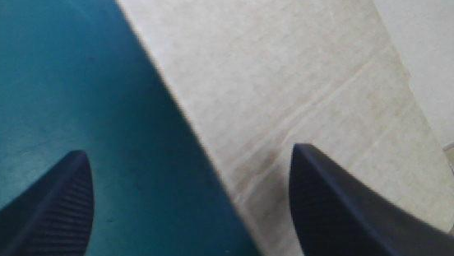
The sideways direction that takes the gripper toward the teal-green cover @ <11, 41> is left.
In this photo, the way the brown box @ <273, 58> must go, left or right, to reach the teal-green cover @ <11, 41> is left.
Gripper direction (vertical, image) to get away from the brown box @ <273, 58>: down.
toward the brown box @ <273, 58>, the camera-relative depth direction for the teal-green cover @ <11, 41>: closer
